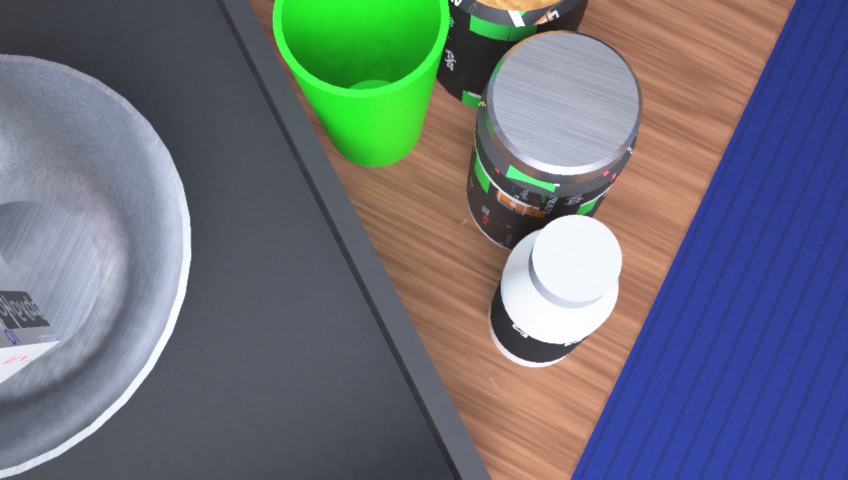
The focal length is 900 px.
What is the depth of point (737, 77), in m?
0.452
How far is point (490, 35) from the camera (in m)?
0.368
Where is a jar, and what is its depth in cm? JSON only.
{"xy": [550, 134], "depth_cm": 32.2}
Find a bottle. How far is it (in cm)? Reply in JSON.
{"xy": [555, 290], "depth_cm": 30.1}
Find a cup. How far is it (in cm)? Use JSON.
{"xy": [365, 61], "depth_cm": 43.0}
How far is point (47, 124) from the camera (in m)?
0.418
